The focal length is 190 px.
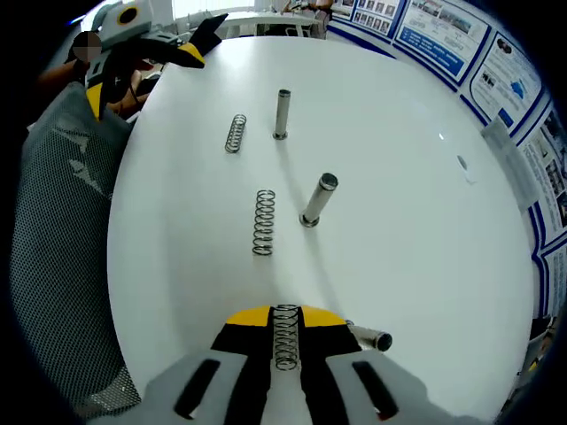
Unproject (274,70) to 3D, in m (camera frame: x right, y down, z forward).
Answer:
(-0.025, -0.285, 0.275)

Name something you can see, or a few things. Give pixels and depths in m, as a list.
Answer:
- held spring [286, 336]: 0.120 m

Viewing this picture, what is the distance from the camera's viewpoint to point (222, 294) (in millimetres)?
128

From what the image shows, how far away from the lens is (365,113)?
9.51 inches

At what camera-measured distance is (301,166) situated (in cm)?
18.2

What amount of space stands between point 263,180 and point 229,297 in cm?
10.7

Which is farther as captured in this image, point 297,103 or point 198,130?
point 297,103

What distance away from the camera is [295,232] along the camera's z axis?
6.06 inches

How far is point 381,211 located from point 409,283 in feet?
0.261

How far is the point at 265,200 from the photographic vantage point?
162 millimetres

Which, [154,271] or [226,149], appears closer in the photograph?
[154,271]

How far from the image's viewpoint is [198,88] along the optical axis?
23.5 centimetres

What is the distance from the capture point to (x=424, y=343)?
12.0 centimetres

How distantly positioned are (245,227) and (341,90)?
291 millimetres

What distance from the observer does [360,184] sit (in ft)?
0.596

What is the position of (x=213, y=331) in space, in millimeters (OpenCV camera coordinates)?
(-56, 86, 115)

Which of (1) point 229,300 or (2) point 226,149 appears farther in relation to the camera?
(2) point 226,149

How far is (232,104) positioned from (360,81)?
0.282 metres
